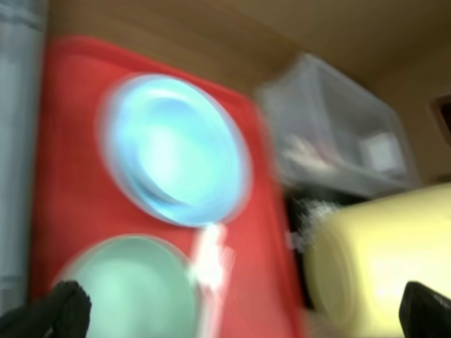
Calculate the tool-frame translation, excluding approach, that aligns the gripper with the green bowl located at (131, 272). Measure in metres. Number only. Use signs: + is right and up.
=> (-0.11, -0.14)
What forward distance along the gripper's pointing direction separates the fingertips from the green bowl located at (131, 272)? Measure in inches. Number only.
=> 6
